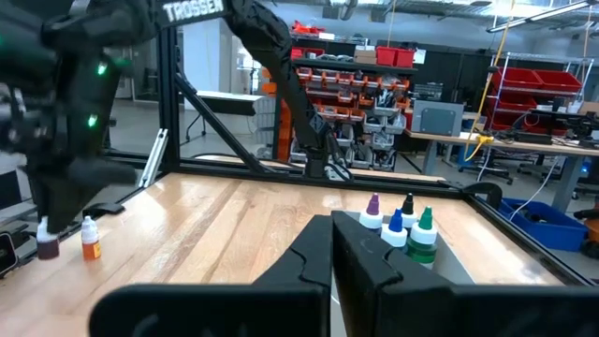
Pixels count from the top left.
Query: For this image, determine the depth of pixel 294,143. Answer in centimeters. Return JSON.
Result: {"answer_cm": 251.2}
Query: Measure pixel 130,243 to pixel 145,36, straight line. Answer in centimeters. Return JSON.
Result: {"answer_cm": 28.4}
Query: What's the spatial distance between pixel 365,166 and pixel 154,167? Answer in centimeters. Return JSON.
Result: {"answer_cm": 180.7}
Query: I'd like to know the distance between pixel 542,148 and pixel 425,256. Answer in centimeters. Return JSON.
Result: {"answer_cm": 248.2}
Query: Pixel 145,36 — depth? Answer in centimeters. Return JSON.
Result: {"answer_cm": 35.7}
Query: In terms of distance from the camera, by what margin does pixel 154,167 exceed pixel 130,243? Answer in centimeters. Return JSON.
Result: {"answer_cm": 23.7}
Query: Would you say pixel 425,256 is behind pixel 542,148, depth-wise, from the camera's view? Return JSON.
Result: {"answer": false}
Query: Camera distance of pixel 365,166? Answer in centimeters. Return JSON.
Result: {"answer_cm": 228.6}
